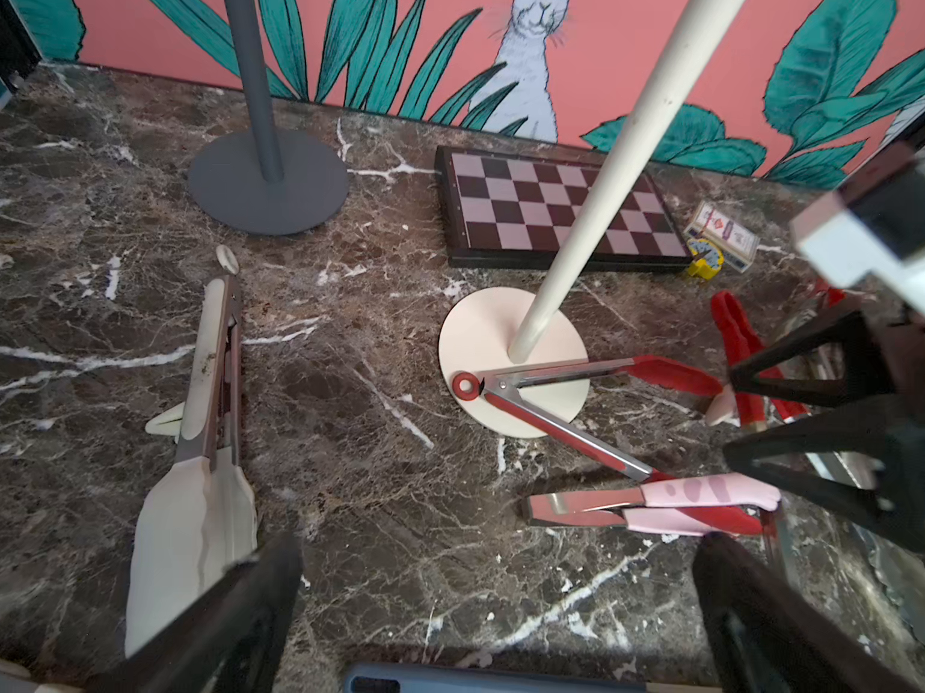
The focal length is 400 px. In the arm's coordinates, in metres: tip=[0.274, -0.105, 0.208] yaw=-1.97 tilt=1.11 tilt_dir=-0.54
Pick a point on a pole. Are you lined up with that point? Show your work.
Pole: pixel (675, 70)
Where the gripper would land if it went straight down: (404, 601)
Gap right in the image ≈ 0.068 m
Gap up in the image ≈ 0.165 m
Image right, in the arm's axes = (cos(yaw), sin(yaw)) = (cos(-1.97), sin(-1.97)) = (-0.389, -0.921)
Image up, in the arm's axes = (-sin(yaw), cos(yaw)) = (0.921, -0.389)
Move = gap right * image right + gap up * image up = 0.068 * (-0.389, -0.921) + 0.165 * (0.921, -0.389) = (0.126, -0.127) m
Goal = tip + move = (0.274, -0.105) + (0.126, -0.127) = (0.400, -0.232) m
Distance to move = sqrt(0.126^2 + (-0.127)^2) = 0.179 m
Lined up (within 0.02 m)? 0.179 >= 0.02, so no
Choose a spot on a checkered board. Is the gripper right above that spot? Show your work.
Checkered board: pixel (514, 201)
Where the gripper would land if it went straight down: (404, 601)
Gap right in the image ≈ 0.072 m
Gap up in the image ≈ 0.334 m
Image right, in the arm's axes = (cos(yaw), sin(yaw)) = (cos(-1.97), sin(-1.97)) = (-0.389, -0.921)
Image up, in the arm's axes = (-sin(yaw), cos(yaw)) = (0.921, -0.389)
Move = gap right * image right + gap up * image up = 0.072 * (-0.389, -0.921) + 0.334 * (0.921, -0.389) = (0.280, -0.196) m
Goal = tip + move = (0.274, -0.105) + (0.280, -0.196) = (0.554, -0.301) m
Distance to move = sqrt(0.280^2 + (-0.196)^2) = 0.342 m
Lined up (within 0.02 m)? 0.342 >= 0.02, so no
